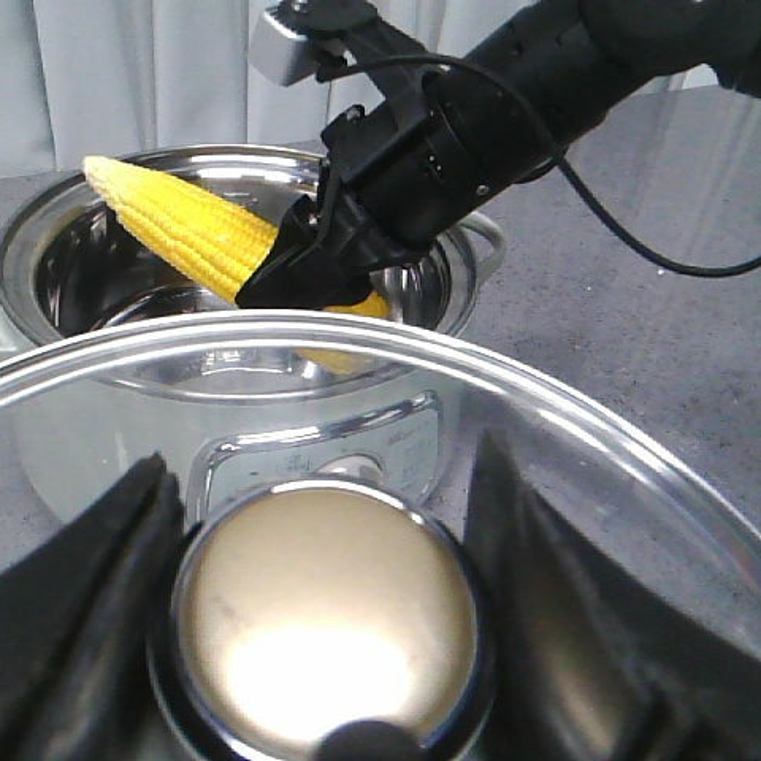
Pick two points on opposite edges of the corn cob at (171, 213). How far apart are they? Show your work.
Actual size ≈ 4.0 cm
Edges: (150, 249), (189, 184)
Apparent size = √((189 − 150)² + (249 − 184)²) = 76 px
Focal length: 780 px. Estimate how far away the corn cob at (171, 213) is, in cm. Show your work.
Distance = focal length × actual size ÷ apparent size = 780 × 4.0 ÷ 76 = 41.1 cm
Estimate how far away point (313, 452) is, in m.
0.314
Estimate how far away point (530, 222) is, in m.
0.730
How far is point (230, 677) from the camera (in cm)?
8.5
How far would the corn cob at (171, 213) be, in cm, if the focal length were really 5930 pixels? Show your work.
Distance = focal length × actual size ÷ apparent size = 5930 × 4.0 ÷ 76 = 312.1 cm
